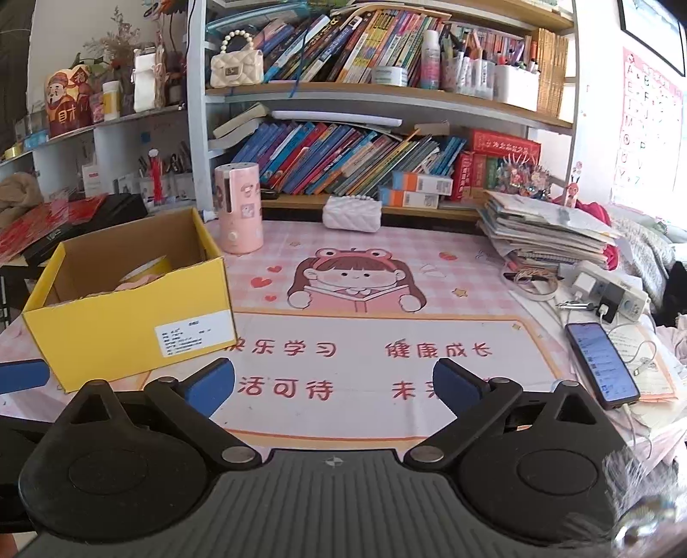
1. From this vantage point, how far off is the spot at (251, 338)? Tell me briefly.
The spot at (251, 338) is at a depth of 0.378 metres.
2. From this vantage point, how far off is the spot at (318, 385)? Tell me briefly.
The spot at (318, 385) is at a depth of 0.320 metres.
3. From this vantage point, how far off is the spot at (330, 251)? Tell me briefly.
The spot at (330, 251) is at a depth of 0.600 metres.
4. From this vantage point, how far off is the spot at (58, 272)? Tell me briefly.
The spot at (58, 272) is at a depth of 0.319 metres.
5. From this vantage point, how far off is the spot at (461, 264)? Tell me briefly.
The spot at (461, 264) is at a depth of 0.570 metres.
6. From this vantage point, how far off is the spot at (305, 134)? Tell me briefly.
The spot at (305, 134) is at a depth of 0.717 metres.
